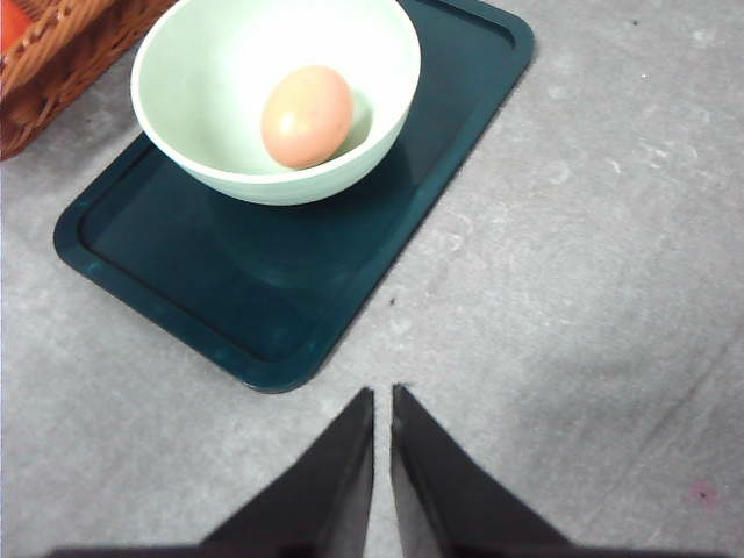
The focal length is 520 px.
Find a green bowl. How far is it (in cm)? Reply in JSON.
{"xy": [222, 116], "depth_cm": 29.0}
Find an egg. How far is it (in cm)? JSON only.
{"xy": [308, 114], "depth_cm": 25.4}
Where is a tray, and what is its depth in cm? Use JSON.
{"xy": [292, 280], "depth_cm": 26.5}
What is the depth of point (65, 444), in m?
0.24
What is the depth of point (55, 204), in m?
0.29
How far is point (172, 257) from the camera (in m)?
0.27
